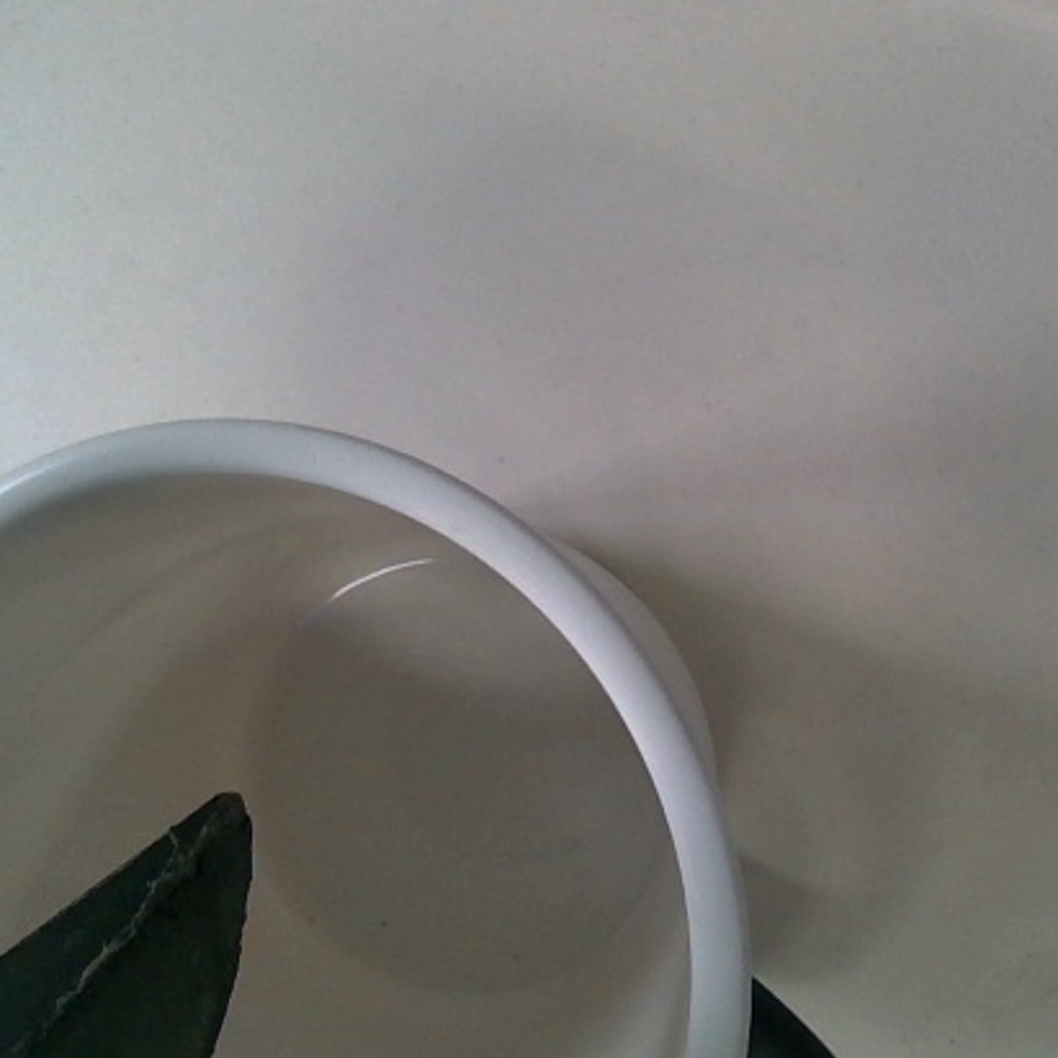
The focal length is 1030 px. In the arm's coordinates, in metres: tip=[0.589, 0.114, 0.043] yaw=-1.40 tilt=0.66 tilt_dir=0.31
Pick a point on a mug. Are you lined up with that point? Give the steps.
Mug: pixel (498, 1000)
Going straight down, the gripper lands at: (673, 829)
Offset right in the image: about -0.030 m
Offset up in the image: about -0.035 m
Image right, in the arm's axes = (cos(yaw), sin(yaw)) = (cos(-1.40), sin(-1.40)) = (0.170, -0.985)
Image up, in the arm's axes = (-sin(yaw), cos(yaw)) = (0.985, 0.170)
Move = offset right * image right + offset up * image up = -0.030 * (0.170, -0.985) + (-0.035) * (0.985, 0.170) = (-0.040, 0.024) m
Target = tip + move = (0.589, 0.114) + (-0.040, 0.024) = (0.549, 0.138) m
Distance to move = sqrt((-0.040)^2 + 0.024^2) = 0.047 m
Lined up (within 0.02 m)? 0.047 >= 0.02, so no
